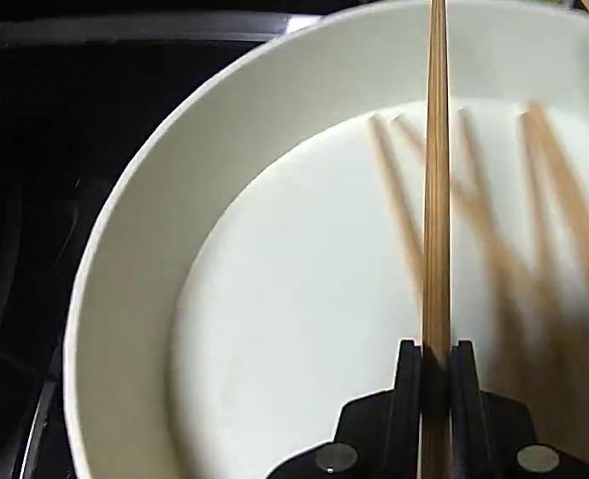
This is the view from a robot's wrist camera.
Question: what's the real distance pixel (229, 411) to pixel (250, 107)
Answer in mm. Answer in a sentence.
Answer: In the real scene, pixel (229, 411) and pixel (250, 107) are separated by 123 millimetres, point to point.

Question: Which is closer: pixel (310, 19), pixel (250, 107)? Answer in a sentence.
Answer: Between pixel (310, 19) and pixel (250, 107), the one more in the foreground is pixel (250, 107).

Question: Distance of pixel (229, 411) from camera < 330 millimetres?
Answer: Yes.

Question: How do pixel (528, 345) and pixel (79, 410) compare, which is closer to the camera? Answer in a sentence.
Answer: Measured from the camera, the closer of pixel (528, 345) and pixel (79, 410) is pixel (79, 410).

Question: Tell me how far into the scene pixel (462, 32) sits, measured from the camera. Answer in mm. Answer in a sentence.
Answer: The camera sees pixel (462, 32) at a depth of 219 millimetres.

Question: Please tell me the depth of pixel (492, 357) as seen from the camera. Answer in mm. Answer in a sentence.
Answer: The distance between the camera and pixel (492, 357) comes out to 185 millimetres.

Question: How far from pixel (310, 19) is pixel (528, 345) in mm? Answer in a sentence.
Answer: In the real scene, pixel (528, 345) and pixel (310, 19) are separated by 247 millimetres, point to point.

Question: What's the length of the vector from pixel (462, 32) to pixel (79, 410) in mm? Answer in a sentence.
Answer: The straight-line distance between pixel (462, 32) and pixel (79, 410) is 217 millimetres.

